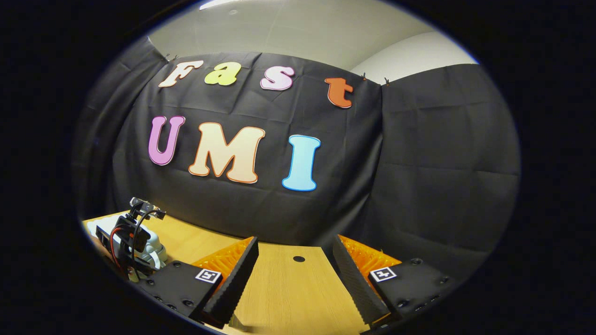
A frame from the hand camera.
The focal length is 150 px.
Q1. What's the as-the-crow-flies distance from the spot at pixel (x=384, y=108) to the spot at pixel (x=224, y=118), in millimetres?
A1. Roughly 1014 mm in a straight line.

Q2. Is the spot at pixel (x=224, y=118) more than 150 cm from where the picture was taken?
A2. nope

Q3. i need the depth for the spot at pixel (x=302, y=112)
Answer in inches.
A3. Approximately 30.1 in.

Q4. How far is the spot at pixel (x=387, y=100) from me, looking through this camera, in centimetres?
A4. It's about 84.4 cm away.

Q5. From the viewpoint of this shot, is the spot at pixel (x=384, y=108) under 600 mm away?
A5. nope

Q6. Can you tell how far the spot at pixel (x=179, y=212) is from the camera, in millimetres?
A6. Depth: 571 mm.

